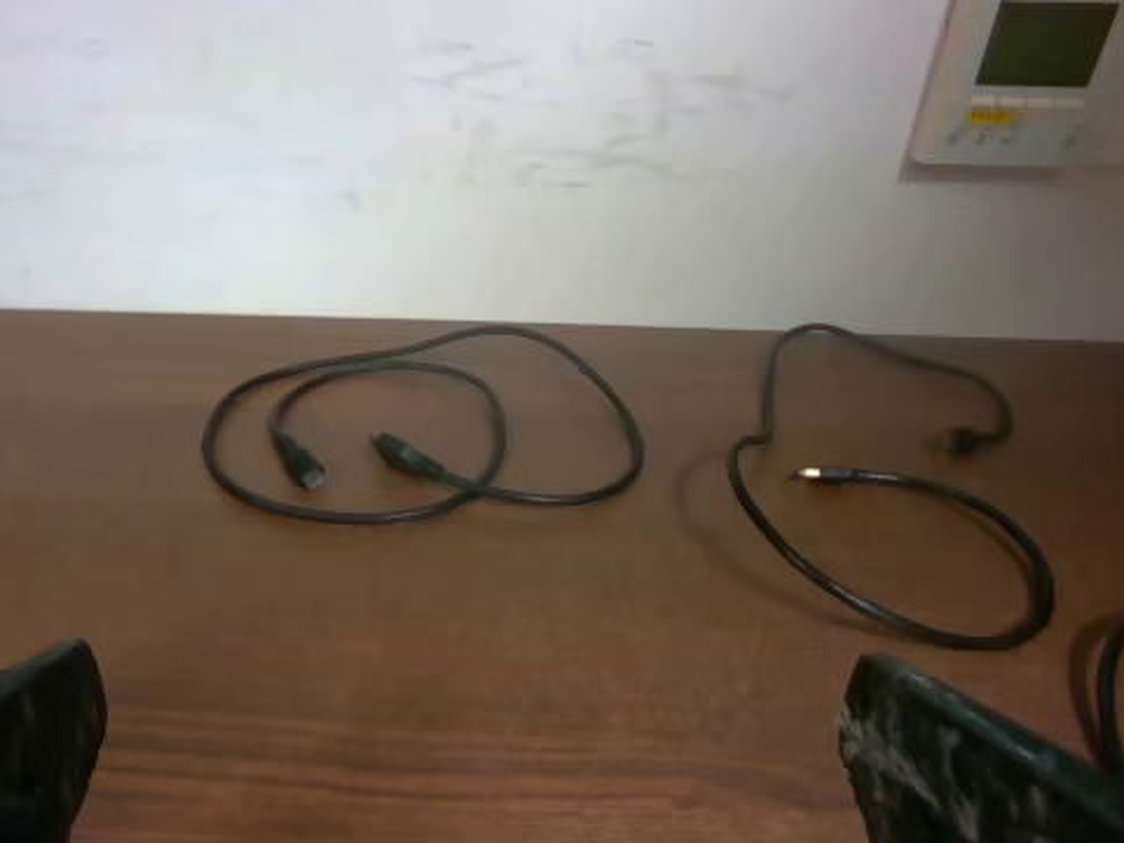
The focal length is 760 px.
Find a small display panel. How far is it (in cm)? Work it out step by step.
Pixel: (1071, 69)
Opposite edges: (990, 43), (1104, 46)
Size in pixels = sqrt((1104 - 990)**2 + (46 - 43)**2) = 114 px
Real size ~ 7.7 cm
Depth = focal length * real size / size in pixels = 760 * 7.7 / 114 = 51.3 cm
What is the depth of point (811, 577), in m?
0.37
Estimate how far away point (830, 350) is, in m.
0.61
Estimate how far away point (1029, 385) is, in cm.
56.3
